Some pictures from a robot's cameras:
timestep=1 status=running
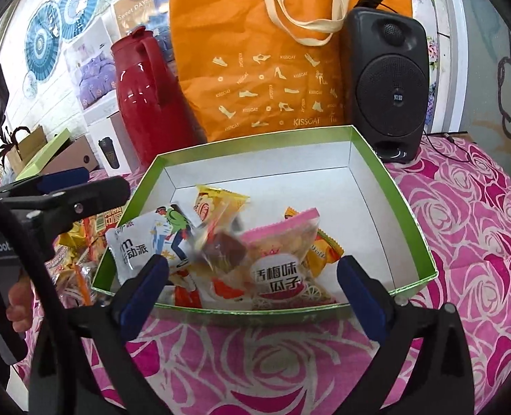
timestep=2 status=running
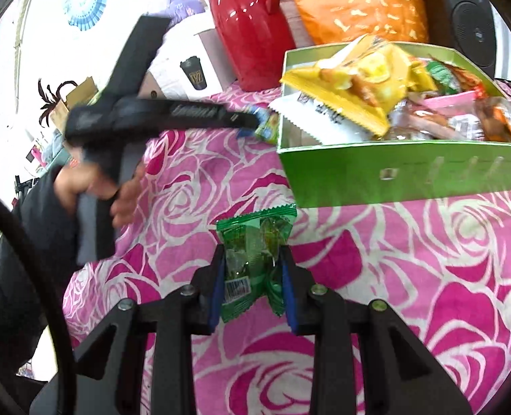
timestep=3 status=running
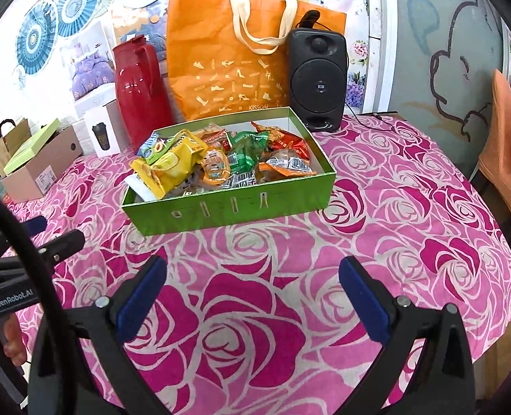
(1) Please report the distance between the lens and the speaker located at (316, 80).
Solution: 33.0 centimetres.
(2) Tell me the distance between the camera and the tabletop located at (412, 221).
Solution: 24.8 centimetres.
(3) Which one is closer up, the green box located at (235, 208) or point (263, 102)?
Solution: The green box located at (235, 208).
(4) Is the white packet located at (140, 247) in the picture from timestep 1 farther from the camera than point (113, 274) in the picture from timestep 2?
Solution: No.
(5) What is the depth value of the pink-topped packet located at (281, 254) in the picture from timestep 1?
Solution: 13.7 centimetres.
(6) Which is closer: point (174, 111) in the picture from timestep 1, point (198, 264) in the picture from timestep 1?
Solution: Point (198, 264) in the picture from timestep 1.
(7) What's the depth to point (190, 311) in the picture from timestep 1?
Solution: 11.5 centimetres.
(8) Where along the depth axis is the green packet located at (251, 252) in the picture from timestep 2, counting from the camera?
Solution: 11.2 centimetres.
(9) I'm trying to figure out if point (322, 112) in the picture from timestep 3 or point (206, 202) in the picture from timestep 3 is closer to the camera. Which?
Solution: Point (206, 202) in the picture from timestep 3.
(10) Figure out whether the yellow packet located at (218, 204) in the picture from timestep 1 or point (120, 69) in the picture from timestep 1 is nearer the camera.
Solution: The yellow packet located at (218, 204) in the picture from timestep 1.
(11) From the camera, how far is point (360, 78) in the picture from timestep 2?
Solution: 9.0 centimetres.
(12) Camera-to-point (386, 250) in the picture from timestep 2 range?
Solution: 12.4 centimetres.
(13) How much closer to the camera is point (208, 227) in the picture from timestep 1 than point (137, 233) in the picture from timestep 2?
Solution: 3.2 centimetres.
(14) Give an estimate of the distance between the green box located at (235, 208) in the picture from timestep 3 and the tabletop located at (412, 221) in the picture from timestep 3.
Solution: 26.7 centimetres.
